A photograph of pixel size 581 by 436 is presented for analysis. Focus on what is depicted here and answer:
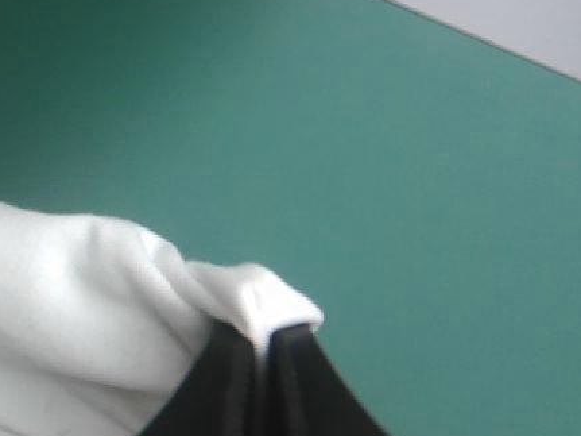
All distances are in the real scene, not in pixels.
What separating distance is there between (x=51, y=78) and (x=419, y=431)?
30.4cm

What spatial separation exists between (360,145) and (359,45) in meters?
0.084

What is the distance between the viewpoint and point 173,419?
8.4cm

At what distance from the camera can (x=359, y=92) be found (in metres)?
0.471

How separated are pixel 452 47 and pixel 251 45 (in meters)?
0.158

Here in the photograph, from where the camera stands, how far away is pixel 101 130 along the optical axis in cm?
40.4

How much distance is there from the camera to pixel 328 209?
16.86 inches

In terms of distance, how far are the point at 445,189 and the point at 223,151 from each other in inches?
6.08

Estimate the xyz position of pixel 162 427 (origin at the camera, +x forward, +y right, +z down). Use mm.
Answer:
(82, -16, 26)

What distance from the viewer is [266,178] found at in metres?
0.424

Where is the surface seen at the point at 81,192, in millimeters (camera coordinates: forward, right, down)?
(385, -122, -15)

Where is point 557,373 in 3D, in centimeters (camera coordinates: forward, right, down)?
(43.1, 16.5, 9.6)

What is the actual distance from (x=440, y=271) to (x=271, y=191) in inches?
4.70

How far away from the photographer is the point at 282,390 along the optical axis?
3.67 inches

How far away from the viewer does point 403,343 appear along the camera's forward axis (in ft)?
1.340

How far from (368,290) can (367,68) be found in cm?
16.7

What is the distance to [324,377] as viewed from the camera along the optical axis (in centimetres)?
9.7

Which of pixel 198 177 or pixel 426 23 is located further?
pixel 426 23

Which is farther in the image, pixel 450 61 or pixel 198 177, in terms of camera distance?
pixel 450 61

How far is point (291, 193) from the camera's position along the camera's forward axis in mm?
425
